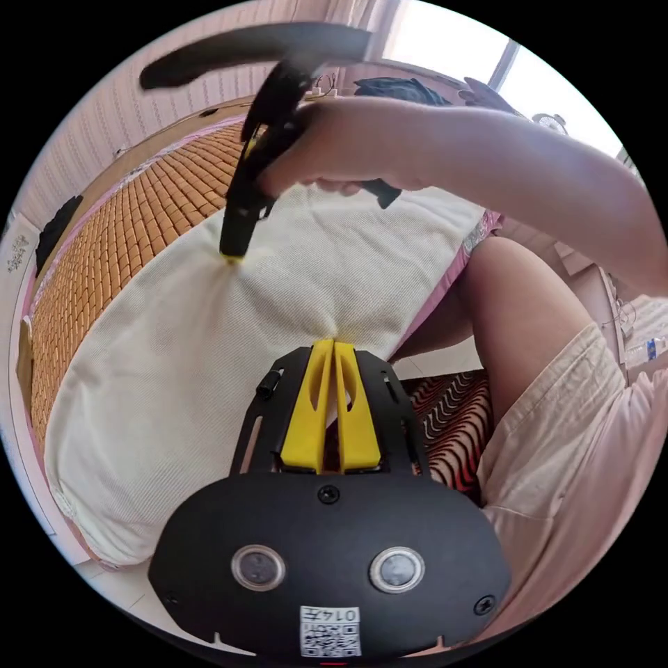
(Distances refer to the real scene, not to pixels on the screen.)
Between the point at column 388, row 257 and the point at column 291, row 302, what's the distance? A rough figure will do. -> approx. 12 cm
Between the point at column 352, row 297 and the point at column 243, row 298, what's the distance? A rough figure will do. -> approx. 11 cm
Between the point at column 489, row 280 and the point at column 394, row 218, what's the distance? A rough figure will do. -> approx. 19 cm
